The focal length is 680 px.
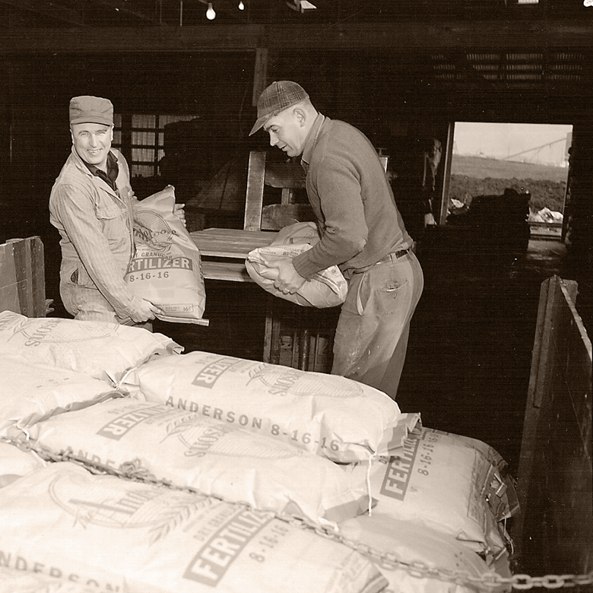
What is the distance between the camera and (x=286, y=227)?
3.98 meters

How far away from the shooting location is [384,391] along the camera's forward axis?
3615 millimetres

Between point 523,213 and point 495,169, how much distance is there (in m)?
0.75

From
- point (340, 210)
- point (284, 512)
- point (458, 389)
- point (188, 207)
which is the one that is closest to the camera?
point (284, 512)

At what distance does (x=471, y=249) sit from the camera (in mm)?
8202

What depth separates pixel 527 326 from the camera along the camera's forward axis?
7067 mm

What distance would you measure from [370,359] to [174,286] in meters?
1.12

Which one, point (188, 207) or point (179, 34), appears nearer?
point (179, 34)

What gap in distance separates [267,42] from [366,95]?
7.71 ft

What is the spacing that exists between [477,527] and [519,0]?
581 cm

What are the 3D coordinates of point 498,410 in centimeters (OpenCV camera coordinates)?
(156, 88, 527)

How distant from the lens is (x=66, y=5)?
738 cm

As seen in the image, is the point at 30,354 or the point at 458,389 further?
the point at 458,389

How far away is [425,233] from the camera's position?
8274 mm

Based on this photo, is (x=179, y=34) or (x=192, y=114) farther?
(x=192, y=114)

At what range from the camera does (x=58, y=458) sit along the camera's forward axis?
216 cm

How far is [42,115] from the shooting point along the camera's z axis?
9.64 meters

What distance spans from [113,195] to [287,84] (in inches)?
40.6

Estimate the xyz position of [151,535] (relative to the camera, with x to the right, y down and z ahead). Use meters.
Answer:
(-0.36, 0.59, 1.69)

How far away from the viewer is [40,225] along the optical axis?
9259 millimetres

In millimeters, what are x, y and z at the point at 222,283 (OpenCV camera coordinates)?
(-790, -134, 7272)

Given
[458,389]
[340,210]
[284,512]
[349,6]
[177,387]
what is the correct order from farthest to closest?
[349,6] → [458,389] → [340,210] → [177,387] → [284,512]

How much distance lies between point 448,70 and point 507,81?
692 mm
